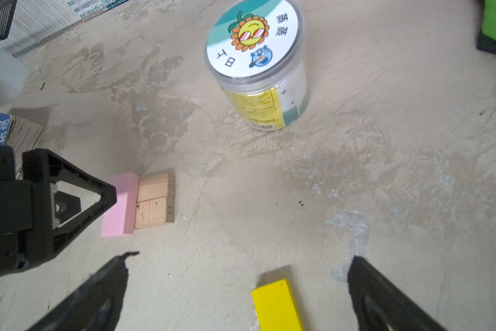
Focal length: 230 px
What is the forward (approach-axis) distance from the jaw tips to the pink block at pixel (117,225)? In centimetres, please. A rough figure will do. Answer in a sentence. Moving straight along its axis, the tool tip reaches the level of the pink block at pixel (117,225) after 11 centimetres.
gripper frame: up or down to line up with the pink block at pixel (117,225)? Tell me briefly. Go down.
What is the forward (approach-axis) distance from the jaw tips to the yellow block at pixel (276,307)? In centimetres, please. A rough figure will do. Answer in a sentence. Moving straight along its axis, the tool tip reaches the level of the yellow block at pixel (276,307) after 4 centimetres.
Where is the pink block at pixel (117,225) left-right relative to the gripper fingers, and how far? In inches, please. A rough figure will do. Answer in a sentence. Seen from the wrist camera, the pink block at pixel (117,225) is offset from the fingertips by 5 inches to the left.
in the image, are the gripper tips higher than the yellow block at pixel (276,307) Yes.
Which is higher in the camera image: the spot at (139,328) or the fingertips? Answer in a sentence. In the camera image, the fingertips appear higher than the spot at (139,328).
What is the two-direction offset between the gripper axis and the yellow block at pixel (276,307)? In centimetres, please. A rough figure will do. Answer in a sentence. Move the gripper 3 centimetres to the right and 9 centimetres down.
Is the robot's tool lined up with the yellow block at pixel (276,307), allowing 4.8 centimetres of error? no
